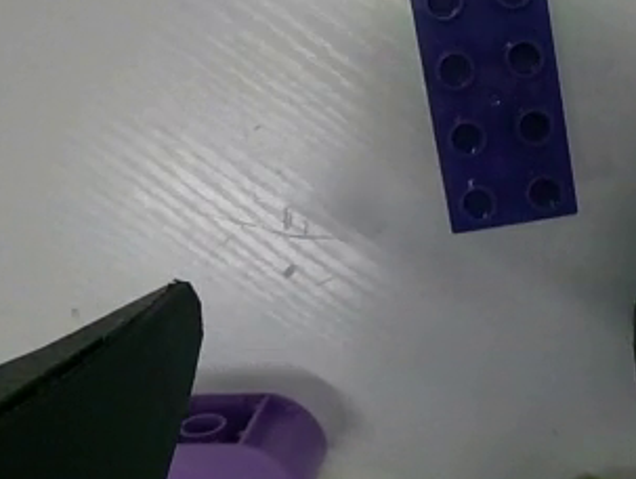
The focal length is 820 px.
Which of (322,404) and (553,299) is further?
(322,404)

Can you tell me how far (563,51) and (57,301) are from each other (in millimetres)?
164

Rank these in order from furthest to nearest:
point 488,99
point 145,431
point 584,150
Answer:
point 584,150
point 488,99
point 145,431

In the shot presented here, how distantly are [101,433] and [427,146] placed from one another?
0.134 m

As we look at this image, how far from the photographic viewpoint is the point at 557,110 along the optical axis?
0.186 meters

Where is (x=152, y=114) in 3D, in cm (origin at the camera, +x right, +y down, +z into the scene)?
(-4.5, -3.5, 23.8)

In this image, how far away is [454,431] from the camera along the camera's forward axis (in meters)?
0.245

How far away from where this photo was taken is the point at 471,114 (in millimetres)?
190

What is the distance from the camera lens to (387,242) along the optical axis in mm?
234

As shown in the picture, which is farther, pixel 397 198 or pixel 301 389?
pixel 301 389

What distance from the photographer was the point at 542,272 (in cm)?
22.7

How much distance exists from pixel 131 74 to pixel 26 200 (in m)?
0.050

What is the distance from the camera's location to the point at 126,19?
0.232 metres

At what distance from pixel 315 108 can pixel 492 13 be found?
0.062 metres

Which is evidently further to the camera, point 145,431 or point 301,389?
point 301,389

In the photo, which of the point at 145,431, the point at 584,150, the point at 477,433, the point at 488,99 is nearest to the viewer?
the point at 145,431

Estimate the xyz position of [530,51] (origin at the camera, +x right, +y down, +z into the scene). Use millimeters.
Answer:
(49, -44, 185)

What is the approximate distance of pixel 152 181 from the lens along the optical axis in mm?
243

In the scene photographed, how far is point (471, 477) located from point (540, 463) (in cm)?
2.1

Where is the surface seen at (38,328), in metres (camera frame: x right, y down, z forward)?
(-0.082, 0.026, 0.262)

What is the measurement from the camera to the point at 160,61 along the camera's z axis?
0.766 feet

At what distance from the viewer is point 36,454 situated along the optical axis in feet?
0.321

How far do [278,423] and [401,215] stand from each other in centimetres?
6.8
